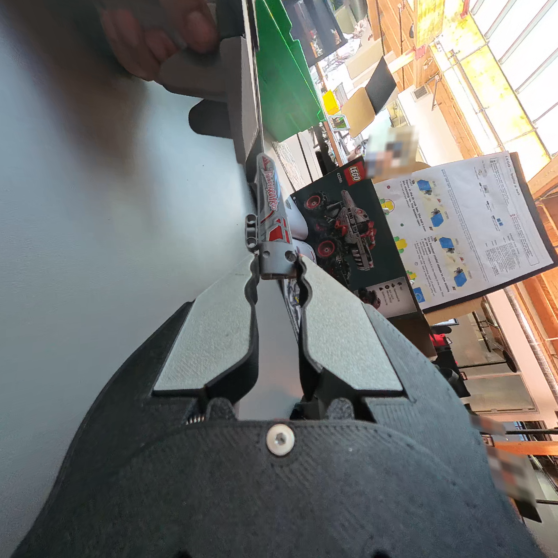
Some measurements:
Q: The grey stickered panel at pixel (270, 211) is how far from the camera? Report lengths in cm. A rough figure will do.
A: Roughly 15 cm.
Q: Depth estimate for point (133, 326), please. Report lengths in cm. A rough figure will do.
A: About 14 cm.
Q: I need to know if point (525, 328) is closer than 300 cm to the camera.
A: no
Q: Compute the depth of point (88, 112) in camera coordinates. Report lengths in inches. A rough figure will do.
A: I'd estimate 6 in.
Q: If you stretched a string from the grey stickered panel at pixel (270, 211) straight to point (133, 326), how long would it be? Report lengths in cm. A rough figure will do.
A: About 11 cm apart.
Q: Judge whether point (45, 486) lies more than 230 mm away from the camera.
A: no
